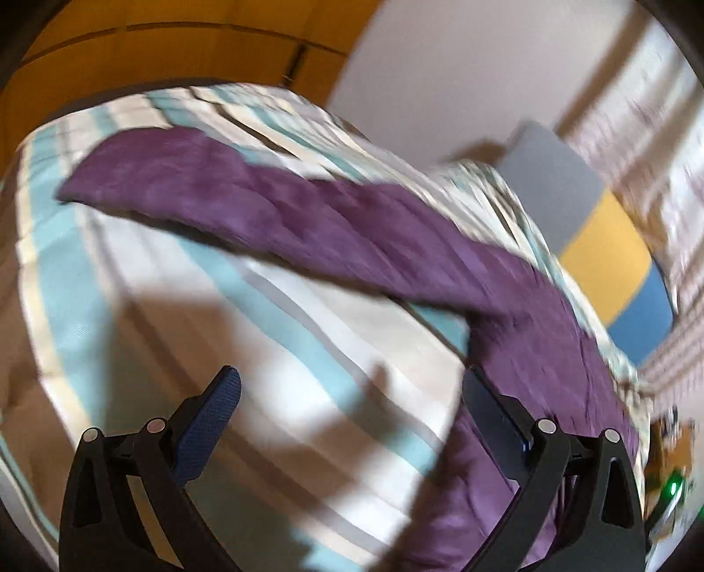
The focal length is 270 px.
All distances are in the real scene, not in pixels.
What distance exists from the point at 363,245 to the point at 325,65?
1.427 meters

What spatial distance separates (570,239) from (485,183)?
39.0 centimetres

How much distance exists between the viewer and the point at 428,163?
1.219 meters

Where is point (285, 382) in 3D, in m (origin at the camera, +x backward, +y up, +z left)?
(-0.143, -0.048, 0.037)

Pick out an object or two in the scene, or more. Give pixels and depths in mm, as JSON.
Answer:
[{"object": "bed cover", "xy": [308, 330], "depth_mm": 171}, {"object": "jacket", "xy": [308, 220], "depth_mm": 197}]

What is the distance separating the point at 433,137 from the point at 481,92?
35.3cm

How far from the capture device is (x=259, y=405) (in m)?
0.129

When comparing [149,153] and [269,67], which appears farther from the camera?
[269,67]

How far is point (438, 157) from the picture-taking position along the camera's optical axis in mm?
1176

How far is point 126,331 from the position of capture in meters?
0.117

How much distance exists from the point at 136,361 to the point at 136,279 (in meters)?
0.059

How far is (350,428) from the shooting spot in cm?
14.2

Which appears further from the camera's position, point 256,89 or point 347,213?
point 256,89

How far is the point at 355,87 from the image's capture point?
1.219 metres

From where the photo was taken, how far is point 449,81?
0.943m

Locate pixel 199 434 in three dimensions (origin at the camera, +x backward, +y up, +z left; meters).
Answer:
(-0.069, -0.045, 0.049)

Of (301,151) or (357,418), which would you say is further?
(301,151)

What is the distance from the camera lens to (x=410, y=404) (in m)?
0.168
